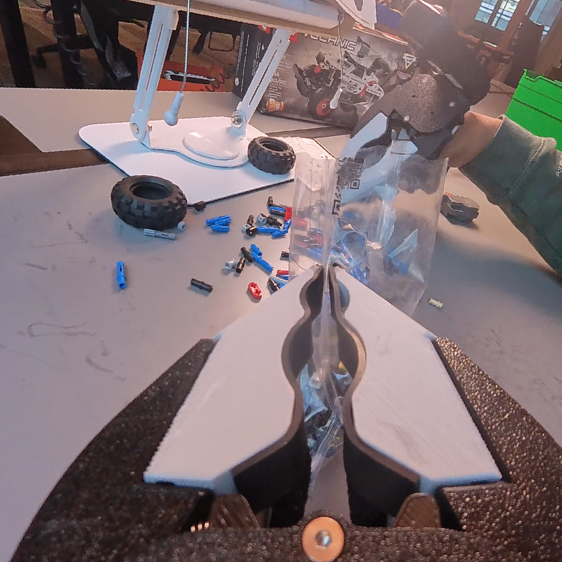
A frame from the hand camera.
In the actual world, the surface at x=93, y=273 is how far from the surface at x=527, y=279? About 0.443 m
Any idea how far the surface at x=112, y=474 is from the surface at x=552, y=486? About 0.077 m
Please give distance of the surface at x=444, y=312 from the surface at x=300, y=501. About 0.221 m
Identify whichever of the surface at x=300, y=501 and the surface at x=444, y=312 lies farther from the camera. The surface at x=444, y=312
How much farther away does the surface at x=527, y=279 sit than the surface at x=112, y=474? About 0.336 m
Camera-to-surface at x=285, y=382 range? About 0.082 m
